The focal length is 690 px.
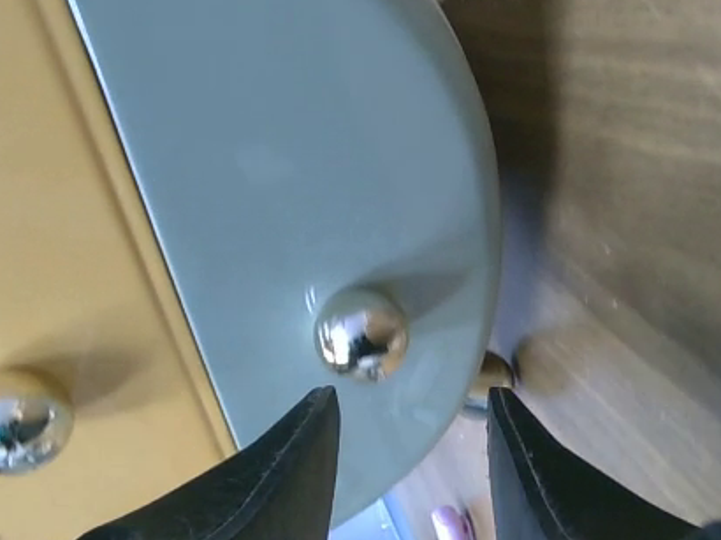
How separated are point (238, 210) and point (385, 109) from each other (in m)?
0.035

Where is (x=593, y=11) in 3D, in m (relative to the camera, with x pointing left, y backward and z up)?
(-0.048, -0.141, 0.053)

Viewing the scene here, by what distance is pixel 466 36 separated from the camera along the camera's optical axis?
0.211m

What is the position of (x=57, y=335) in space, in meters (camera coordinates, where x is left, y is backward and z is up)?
(0.061, -0.146, -0.013)

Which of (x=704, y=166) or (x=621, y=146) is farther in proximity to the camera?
(x=621, y=146)

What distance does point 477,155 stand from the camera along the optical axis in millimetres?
138

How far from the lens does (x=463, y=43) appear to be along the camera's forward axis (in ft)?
0.706

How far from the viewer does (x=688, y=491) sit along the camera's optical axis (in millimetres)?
146

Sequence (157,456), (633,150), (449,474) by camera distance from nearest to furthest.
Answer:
(633,150) < (157,456) < (449,474)

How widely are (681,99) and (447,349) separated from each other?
8.2 cm

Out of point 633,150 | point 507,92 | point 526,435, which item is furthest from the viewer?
point 507,92

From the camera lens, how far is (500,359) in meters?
0.246

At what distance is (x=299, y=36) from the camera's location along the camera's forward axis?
0.119 meters

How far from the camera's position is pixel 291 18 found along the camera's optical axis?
117 mm

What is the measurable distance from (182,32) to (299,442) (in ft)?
0.225

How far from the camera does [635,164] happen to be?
138mm

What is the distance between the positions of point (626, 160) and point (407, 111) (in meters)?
0.049

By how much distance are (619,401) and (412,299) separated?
0.203 ft

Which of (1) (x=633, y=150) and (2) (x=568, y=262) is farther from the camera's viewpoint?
(2) (x=568, y=262)

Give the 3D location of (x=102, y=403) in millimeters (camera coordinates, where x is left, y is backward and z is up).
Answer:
(57, -158, -30)

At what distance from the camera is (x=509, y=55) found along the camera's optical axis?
0.185 metres

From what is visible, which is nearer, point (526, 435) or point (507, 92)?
point (526, 435)

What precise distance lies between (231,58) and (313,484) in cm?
7.3
